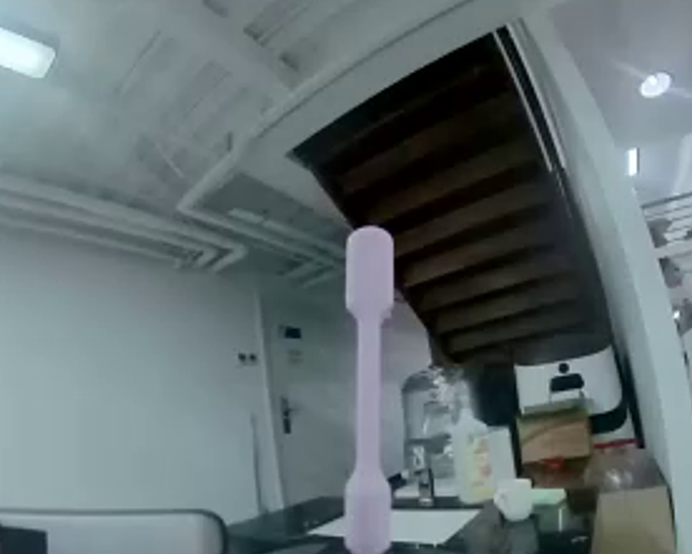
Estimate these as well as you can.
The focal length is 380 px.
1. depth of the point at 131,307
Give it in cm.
About 257.2 cm.
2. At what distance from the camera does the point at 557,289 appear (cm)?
It's roughly 254.4 cm from the lens.
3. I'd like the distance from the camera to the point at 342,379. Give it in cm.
Looks like 392.5 cm.
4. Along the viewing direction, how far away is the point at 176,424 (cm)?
246.3 cm, roughly.
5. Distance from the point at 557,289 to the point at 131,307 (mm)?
Around 3080 mm, point to point.
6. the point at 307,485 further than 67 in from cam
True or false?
true
